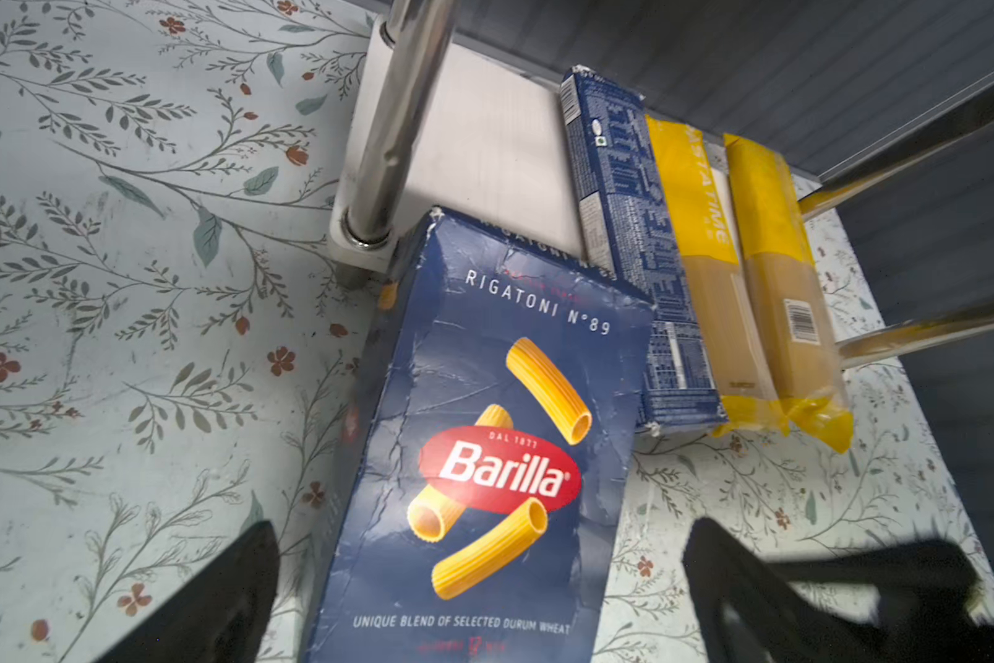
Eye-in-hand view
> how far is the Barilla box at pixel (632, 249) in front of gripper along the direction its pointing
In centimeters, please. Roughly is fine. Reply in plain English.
Ignoring sideways offset, the Barilla box at pixel (632, 249) is ahead of the fingertips along the gripper's axis by 21 cm.
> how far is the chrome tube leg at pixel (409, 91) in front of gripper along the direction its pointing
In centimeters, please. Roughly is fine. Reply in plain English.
Ignoring sideways offset, the chrome tube leg at pixel (409, 91) is ahead of the fingertips along the gripper's axis by 12 cm.
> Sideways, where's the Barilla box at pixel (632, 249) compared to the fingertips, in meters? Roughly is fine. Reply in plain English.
Seen from the wrist camera, the Barilla box at pixel (632, 249) is offset from the fingertips by 0.11 m right.
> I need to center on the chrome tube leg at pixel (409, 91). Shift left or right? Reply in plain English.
Horizontally, the chrome tube leg at pixel (409, 91) is offset from the gripper to the left.
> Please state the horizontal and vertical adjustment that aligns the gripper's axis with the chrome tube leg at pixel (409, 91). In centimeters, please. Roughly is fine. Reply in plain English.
The sideways and vertical offset from the gripper's axis to the chrome tube leg at pixel (409, 91) is 3 cm left and 8 cm up.
